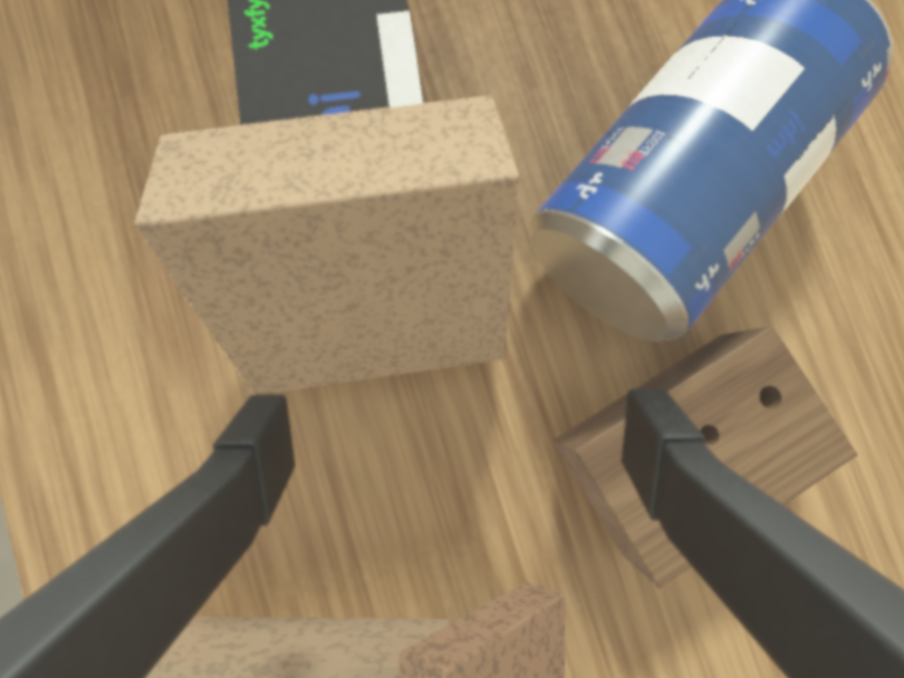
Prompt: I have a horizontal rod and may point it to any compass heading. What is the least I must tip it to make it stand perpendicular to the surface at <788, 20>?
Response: 71°

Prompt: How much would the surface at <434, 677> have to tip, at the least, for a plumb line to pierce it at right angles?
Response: 39°

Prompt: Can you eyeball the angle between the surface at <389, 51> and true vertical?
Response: 90°

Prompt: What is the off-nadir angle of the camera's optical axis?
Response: 5°

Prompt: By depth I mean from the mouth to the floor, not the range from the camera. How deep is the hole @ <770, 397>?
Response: 0.9 centimeters

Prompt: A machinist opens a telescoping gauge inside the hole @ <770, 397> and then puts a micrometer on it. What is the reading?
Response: 0.8 centimeters

